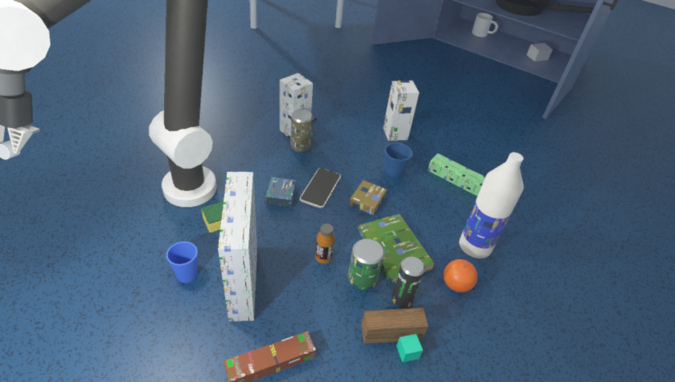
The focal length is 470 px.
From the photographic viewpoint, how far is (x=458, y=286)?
1.099m

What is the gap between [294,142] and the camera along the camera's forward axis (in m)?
1.442

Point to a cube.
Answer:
(409, 348)

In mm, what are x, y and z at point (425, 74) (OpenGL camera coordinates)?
(356, 472, -1886)

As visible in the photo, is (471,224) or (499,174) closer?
(499,174)

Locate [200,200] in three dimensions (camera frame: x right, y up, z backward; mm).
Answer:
(-369, -25, -1259)

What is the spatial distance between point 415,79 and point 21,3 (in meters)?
1.374

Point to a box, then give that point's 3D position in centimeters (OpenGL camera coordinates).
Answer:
[270, 359], at (-13.6, -34.0, -93.9)

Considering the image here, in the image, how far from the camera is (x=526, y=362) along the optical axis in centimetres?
102.2

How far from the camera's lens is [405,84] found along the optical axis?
1459 mm

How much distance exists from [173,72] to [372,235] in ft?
2.043

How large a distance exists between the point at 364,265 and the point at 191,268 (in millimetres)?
392

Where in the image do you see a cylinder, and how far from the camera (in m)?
(7,150), 0.882 m

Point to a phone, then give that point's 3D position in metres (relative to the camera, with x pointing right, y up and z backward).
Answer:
(320,188), at (-0.050, 0.008, -1.348)

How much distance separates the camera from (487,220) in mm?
1126

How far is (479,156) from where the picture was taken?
5.026 feet

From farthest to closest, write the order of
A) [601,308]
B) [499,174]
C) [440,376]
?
[601,308]
[499,174]
[440,376]

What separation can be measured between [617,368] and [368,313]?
1.856ft

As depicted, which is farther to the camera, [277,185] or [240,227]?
[277,185]

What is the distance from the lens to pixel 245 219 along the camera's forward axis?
35.78 inches

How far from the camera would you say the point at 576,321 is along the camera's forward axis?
3.640 ft
